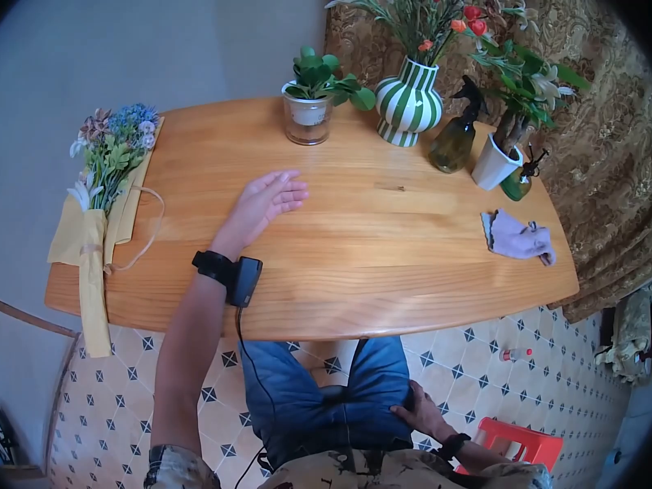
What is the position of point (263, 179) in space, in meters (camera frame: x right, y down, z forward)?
(-0.096, -0.101, 0.373)

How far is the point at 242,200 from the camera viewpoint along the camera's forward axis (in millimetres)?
345

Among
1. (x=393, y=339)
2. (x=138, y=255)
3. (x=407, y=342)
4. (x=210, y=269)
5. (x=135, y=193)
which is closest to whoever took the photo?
(x=210, y=269)

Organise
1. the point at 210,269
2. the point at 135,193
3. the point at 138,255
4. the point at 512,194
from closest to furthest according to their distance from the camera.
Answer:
the point at 210,269, the point at 138,255, the point at 135,193, the point at 512,194

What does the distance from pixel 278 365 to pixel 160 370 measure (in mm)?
360

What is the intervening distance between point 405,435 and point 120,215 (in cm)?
73.3

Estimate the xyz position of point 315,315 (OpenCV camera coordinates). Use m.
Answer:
(-0.015, 0.101, 0.347)

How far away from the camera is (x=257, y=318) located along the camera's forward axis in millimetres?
340

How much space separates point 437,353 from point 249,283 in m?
1.046

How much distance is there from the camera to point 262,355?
559 mm

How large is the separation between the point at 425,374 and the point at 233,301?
102.2 cm

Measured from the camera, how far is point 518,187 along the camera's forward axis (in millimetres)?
478

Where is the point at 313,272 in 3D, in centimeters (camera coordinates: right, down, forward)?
(-1.9, 4.2, 37.5)

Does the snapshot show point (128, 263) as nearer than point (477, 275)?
Yes

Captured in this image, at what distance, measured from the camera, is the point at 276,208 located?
0.404 metres

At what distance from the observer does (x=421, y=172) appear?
0.493 metres

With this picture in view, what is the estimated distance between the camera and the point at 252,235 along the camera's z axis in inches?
14.42

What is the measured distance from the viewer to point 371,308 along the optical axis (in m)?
0.361

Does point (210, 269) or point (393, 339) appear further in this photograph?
point (393, 339)

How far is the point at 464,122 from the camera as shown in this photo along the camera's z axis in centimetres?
40.2

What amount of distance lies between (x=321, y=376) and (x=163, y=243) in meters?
0.833

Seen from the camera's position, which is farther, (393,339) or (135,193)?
(393,339)

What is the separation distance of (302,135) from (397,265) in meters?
0.324
